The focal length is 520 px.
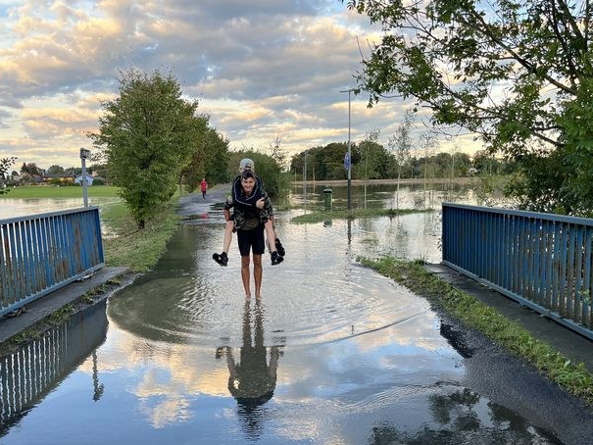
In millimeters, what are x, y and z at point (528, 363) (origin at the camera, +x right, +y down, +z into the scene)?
(1978, 1201, 4477)

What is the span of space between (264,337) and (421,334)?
64.9 inches

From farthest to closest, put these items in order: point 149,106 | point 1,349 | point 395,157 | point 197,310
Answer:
point 395,157, point 149,106, point 197,310, point 1,349

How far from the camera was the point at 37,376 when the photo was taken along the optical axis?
4.31 metres

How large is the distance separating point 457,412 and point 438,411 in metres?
0.12

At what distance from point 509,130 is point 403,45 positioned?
2385 mm

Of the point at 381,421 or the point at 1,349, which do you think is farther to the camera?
the point at 1,349

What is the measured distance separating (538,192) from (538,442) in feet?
18.9

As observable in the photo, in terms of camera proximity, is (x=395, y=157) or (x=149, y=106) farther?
(x=395, y=157)

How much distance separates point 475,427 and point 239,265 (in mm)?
6637

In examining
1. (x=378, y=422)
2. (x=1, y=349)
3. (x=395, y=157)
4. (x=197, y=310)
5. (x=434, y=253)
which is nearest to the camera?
(x=378, y=422)

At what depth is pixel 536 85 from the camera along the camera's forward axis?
22.6 feet

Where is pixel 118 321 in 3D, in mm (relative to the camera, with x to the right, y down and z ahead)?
(-2110, 1165, 6030)

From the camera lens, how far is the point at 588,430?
3291 millimetres

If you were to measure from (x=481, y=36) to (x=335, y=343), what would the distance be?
5.01 m

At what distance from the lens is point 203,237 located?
1470 cm

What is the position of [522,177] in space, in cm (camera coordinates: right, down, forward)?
(367, -72, 859)

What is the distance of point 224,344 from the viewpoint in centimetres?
504

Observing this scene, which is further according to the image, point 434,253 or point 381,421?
point 434,253

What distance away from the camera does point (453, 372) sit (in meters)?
4.35

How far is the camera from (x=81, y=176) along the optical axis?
38.0ft

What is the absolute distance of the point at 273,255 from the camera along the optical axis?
21.9ft

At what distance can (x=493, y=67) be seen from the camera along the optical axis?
7.59 m
